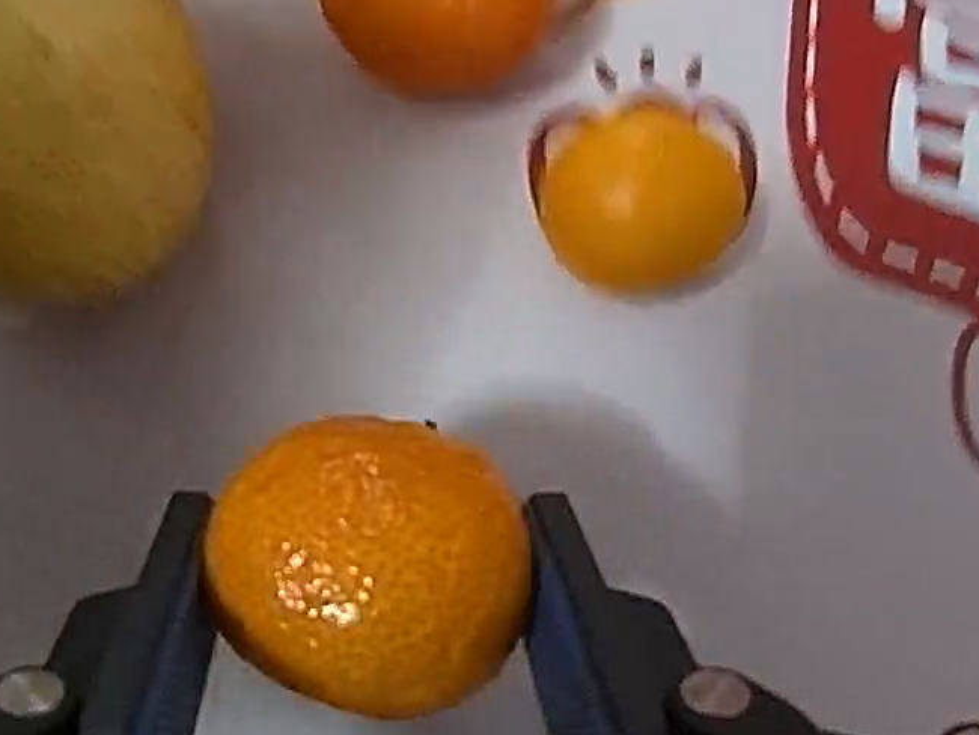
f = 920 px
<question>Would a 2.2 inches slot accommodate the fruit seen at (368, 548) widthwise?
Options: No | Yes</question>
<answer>Yes</answer>
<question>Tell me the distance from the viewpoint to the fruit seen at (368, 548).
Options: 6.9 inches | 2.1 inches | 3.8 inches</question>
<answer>3.8 inches</answer>
